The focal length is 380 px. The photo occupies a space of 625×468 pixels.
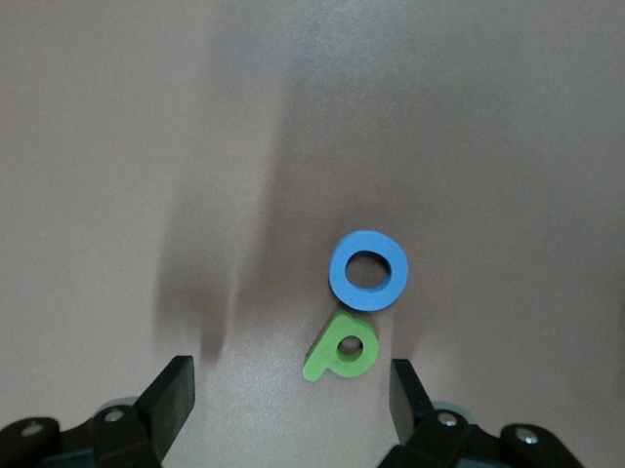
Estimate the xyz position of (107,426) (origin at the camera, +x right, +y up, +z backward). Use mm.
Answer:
(-57, -52, -103)

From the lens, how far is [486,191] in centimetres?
15.8

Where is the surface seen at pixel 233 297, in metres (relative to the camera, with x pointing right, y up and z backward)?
(-0.035, -0.026, -0.163)

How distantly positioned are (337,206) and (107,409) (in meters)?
0.107

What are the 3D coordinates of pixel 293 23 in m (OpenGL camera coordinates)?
(-0.009, 0.088, -0.155)

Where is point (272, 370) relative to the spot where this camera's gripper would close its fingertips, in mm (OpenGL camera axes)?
(-8, 4, -1)

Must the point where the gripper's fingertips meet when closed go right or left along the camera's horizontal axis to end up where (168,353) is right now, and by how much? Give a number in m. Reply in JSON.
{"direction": "left", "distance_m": 0.054}

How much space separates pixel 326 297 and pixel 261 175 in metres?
0.059

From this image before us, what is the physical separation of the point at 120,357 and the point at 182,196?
0.250ft

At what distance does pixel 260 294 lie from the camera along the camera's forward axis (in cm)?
16.3

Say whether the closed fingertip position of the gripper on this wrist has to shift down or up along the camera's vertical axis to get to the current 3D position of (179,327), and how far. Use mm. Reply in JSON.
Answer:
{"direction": "up", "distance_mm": 24}

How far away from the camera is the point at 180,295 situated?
163 mm

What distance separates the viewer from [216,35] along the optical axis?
0.155m

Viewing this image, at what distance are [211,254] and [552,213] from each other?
14.6 centimetres

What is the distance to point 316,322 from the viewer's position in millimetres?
164

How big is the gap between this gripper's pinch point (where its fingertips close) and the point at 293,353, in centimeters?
1.2

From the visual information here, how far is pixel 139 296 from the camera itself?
0.163 meters

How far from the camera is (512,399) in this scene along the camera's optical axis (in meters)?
0.165

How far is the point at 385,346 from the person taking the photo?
16.4 cm

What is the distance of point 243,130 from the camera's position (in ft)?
0.518

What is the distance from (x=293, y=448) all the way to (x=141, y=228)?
0.386ft

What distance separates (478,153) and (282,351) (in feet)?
0.388
